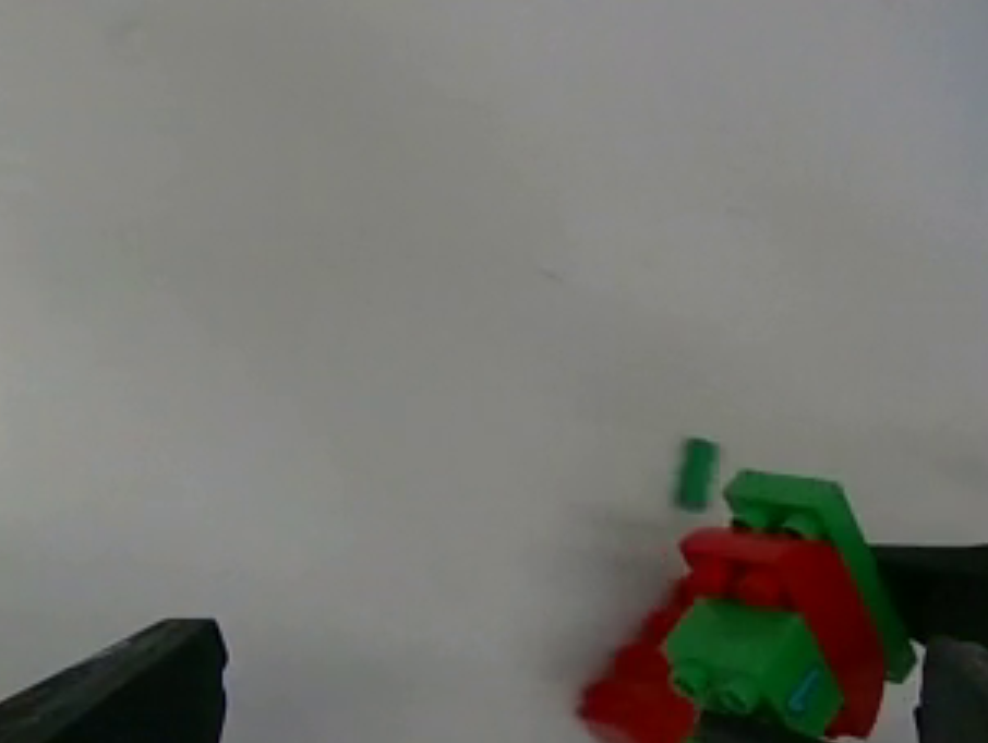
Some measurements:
**To pick up the green lego at [741, 662], how wide is it across?
a) 1.0 in b) 1.8 in**
a) 1.0 in

**Could you tell me how long the green lego at [741, 662] is in the real world?
a) 1.0 in b) 0.6 in c) 0.4 in d) 1.6 in**
d) 1.6 in

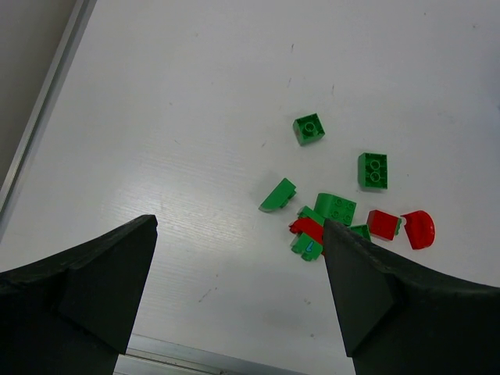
**To pick up the small green lego at [283, 191], how wide is it across?
a) 0.3 in b) 0.9 in c) 0.1 in d) 0.5 in**
b) 0.9 in

**Could you tell me how long the green brick at [305, 245] is in the real world?
a) 5.0 in b) 2.6 in c) 1.4 in d) 0.7 in**
c) 1.4 in

